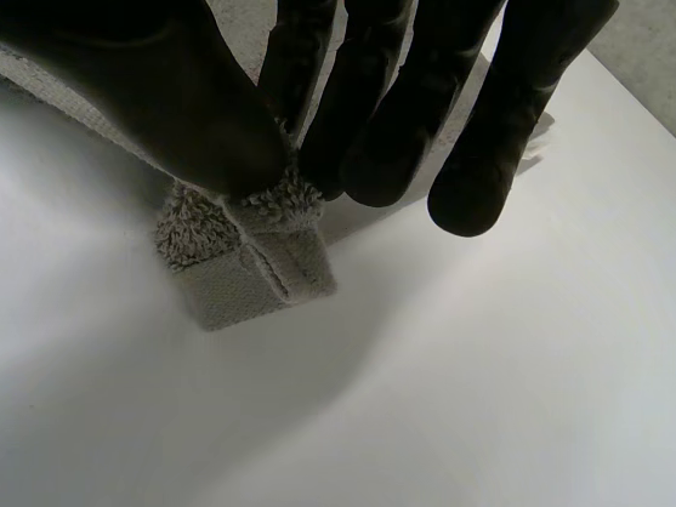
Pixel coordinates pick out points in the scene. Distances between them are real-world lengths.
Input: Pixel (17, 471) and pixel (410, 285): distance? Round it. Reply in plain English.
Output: Just about 15 centimeters.
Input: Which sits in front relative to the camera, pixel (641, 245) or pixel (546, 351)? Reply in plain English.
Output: Pixel (546, 351) is nearer the lens.
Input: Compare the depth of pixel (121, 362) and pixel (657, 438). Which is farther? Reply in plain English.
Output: Probably pixel (657, 438).
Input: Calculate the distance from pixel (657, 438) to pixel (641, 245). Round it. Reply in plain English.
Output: Approximately 15 centimeters.
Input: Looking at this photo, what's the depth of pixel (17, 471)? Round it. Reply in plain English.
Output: Its depth is about 11 centimeters.
